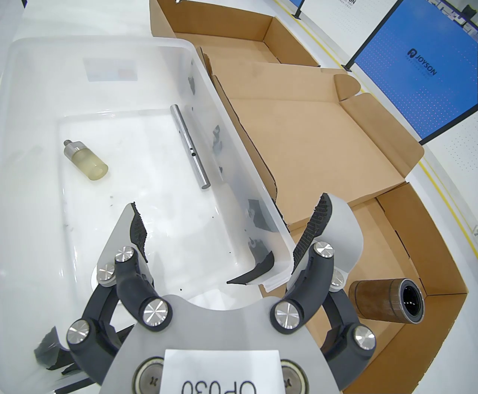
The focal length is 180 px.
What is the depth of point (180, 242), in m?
0.216
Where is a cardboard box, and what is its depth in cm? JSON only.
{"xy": [311, 137], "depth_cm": 28.5}
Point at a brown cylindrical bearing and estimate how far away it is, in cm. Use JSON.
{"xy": [385, 300], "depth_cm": 20.3}
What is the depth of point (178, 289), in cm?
19.7
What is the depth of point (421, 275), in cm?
30.3
